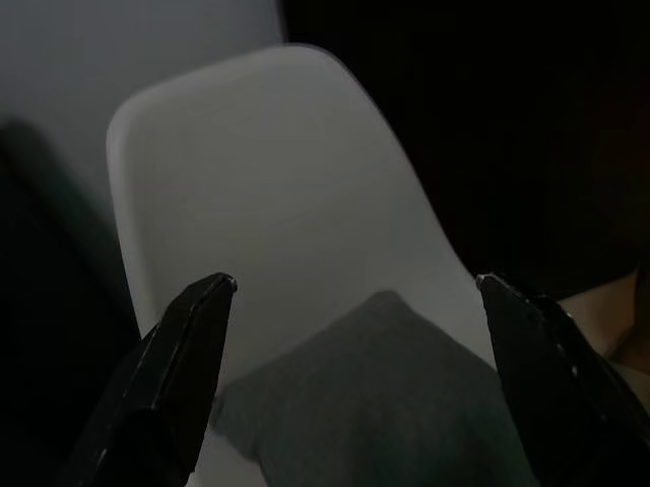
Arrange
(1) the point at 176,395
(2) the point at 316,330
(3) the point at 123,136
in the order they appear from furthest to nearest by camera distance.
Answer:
(2) the point at 316,330
(3) the point at 123,136
(1) the point at 176,395

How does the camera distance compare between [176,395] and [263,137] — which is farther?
[263,137]

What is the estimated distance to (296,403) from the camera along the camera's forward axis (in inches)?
16.78

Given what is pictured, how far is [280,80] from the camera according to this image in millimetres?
417

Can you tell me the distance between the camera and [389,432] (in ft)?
1.279

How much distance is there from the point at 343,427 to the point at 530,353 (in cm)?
35.2

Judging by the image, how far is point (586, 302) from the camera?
2.860 feet

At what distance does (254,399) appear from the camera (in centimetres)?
43.8

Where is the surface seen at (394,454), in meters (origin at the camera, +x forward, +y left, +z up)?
(0.373, -0.060, -0.192)

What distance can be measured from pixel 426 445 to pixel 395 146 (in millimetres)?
323

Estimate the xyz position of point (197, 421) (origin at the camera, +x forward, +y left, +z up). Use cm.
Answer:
(8.2, 2.6, -3.6)

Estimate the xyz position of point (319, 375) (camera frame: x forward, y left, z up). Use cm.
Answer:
(44.7, 0.9, -14.4)

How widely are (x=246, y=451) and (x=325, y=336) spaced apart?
0.493 ft

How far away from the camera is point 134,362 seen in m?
0.075

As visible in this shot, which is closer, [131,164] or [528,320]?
[528,320]

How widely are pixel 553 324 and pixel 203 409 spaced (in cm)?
7.3

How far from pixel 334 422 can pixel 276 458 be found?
0.063 m

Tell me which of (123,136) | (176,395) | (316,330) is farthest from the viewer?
(316,330)

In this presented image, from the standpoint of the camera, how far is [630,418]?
0.064m

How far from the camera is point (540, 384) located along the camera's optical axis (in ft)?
0.264

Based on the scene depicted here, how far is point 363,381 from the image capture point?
1.429 ft

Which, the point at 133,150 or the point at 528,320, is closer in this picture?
the point at 528,320
